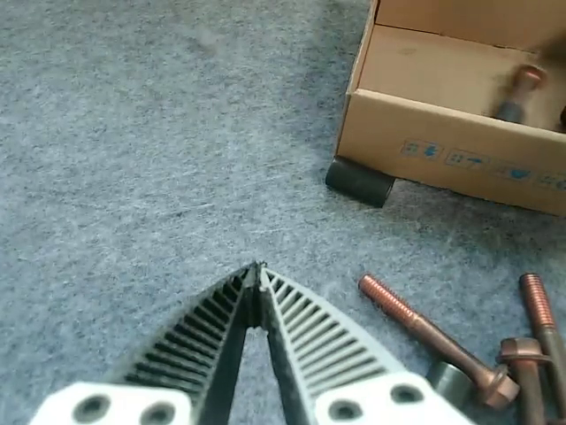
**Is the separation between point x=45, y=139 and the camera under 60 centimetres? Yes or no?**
yes

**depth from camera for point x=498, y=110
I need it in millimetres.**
251 millimetres

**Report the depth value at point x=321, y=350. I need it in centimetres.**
9.3 centimetres

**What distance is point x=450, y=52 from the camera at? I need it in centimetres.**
28.3 centimetres

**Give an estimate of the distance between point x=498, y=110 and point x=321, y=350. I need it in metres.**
0.224 metres

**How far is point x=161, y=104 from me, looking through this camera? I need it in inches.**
10.2 inches

